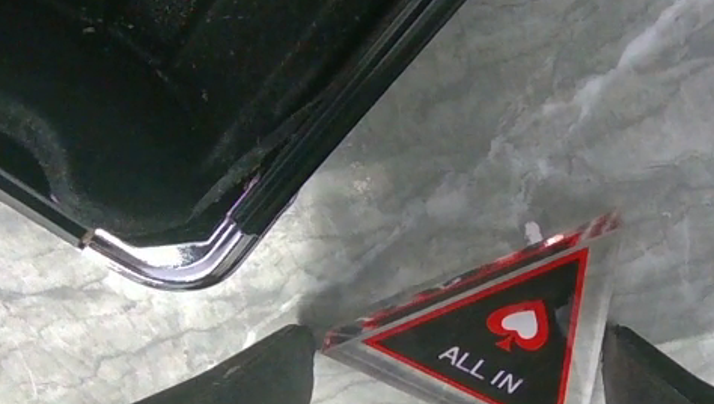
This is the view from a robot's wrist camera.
Q1. From where this photo was taken, how far away is the surface at (555, 21)?
[A] 0.113m [B] 0.246m
A1. [A]

Q2. which is nearer, the surface at (74, 193) or the surface at (470, 338)
[A] the surface at (470, 338) [B] the surface at (74, 193)
A2. [B]

Q3. What's the camera's distance to the surface at (320, 382)?
[A] 0.162m [B] 0.234m [C] 0.487m [D] 0.337m
A3. [A]

Q4. What depth does the camera see the surface at (457, 110) at?
[A] 0.124m [B] 0.268m [C] 0.057m [D] 0.582m
A4. [A]

Q5. How far back from the lens is the surface at (288, 386)?
[A] 0.064m [B] 0.032m [C] 0.015m [D] 0.132m
A5. [D]

Q6. Camera-to-surface at (143, 305) range?
[A] 0.034m [B] 0.341m [C] 0.159m [D] 0.074m
A6. [C]

